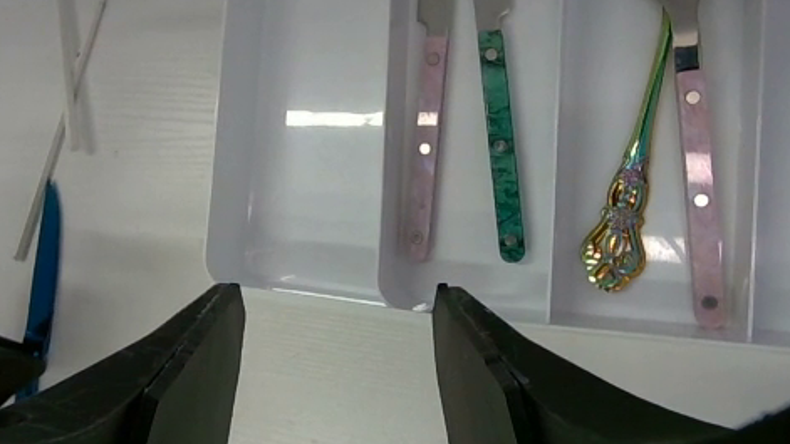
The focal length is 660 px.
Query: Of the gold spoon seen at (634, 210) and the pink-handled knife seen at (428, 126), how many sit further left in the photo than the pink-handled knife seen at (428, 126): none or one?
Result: None.
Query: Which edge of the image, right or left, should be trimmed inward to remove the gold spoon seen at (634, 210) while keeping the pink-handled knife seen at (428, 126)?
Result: Right.
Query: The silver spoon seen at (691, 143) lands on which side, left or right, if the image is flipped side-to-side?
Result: Left.
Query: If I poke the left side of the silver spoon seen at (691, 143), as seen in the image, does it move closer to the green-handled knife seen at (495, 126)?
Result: No.
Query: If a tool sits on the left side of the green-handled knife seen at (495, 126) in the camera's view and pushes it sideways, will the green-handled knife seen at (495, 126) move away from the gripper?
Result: Yes.
